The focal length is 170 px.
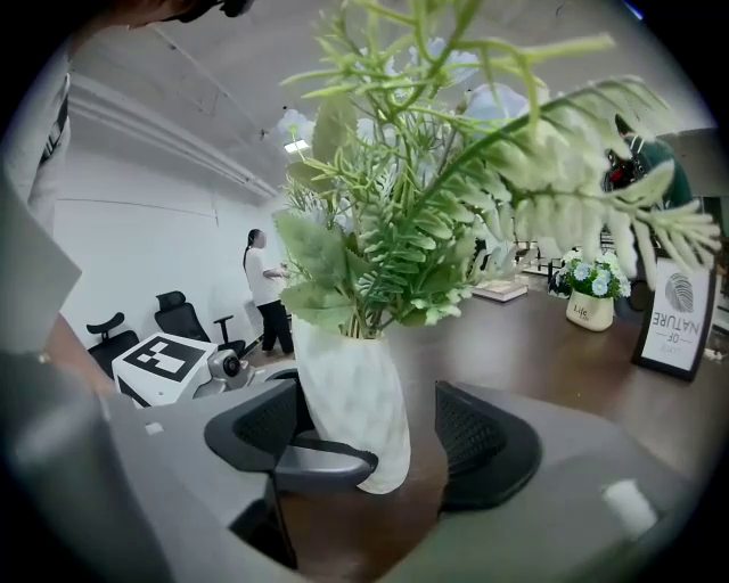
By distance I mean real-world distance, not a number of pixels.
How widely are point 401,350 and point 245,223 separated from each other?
141.30 inches

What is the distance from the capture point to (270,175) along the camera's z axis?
9.753ft

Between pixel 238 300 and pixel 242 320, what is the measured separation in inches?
12.70

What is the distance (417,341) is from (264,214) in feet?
13.26

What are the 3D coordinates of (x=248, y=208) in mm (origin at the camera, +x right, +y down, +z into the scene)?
(-2305, -1713, 2840)

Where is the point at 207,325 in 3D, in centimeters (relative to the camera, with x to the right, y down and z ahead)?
(-192.3, 37.1, 166.4)

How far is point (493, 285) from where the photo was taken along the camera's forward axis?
0.59 metres

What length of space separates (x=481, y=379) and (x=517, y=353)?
0.11 m

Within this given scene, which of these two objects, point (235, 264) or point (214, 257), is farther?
point (235, 264)

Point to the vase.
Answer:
[349,404]

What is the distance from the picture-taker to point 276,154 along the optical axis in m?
2.62

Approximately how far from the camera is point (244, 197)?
2.71 meters

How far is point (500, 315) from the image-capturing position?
413 mm

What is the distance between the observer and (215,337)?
5.729 ft

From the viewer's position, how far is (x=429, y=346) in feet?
1.21

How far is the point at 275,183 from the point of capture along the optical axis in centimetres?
306.0

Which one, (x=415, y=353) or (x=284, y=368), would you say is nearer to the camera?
(x=284, y=368)

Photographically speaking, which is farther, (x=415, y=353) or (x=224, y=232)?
(x=224, y=232)
